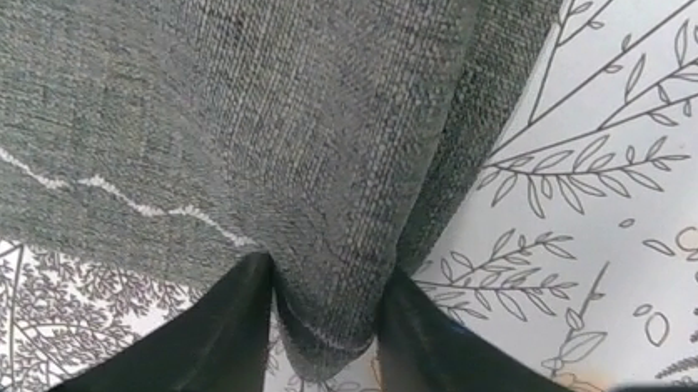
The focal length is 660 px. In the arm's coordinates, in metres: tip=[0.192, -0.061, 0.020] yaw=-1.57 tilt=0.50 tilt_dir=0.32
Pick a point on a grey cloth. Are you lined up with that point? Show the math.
Grey cloth: at (164, 32)
Going straight down, the gripper lands at: (321, 271)
Offset right in the image ≈ -0.033 m
Offset up in the image ≈ 0.053 m
Image right, in the arm's axes = (cos(yaw), sin(yaw)) = (cos(-1.57), sin(-1.57)) = (0.001, -1.000)
Image up, in the arm's axes = (-sin(yaw), cos(yaw)) = (1.000, 0.001)
Move = offset right · image right + offset up · image up = -0.033 · (0.001, -1.000) + 0.053 · (1.000, 0.001) = (0.053, 0.033) m
Target = tip + move = (0.192, -0.061) + (0.053, 0.033) = (0.245, -0.028) m
Length of the move = √(0.053² + 0.033²) = 0.062 m
Lined up (within 0.02 m)? 0.062 ≥ 0.02, so no
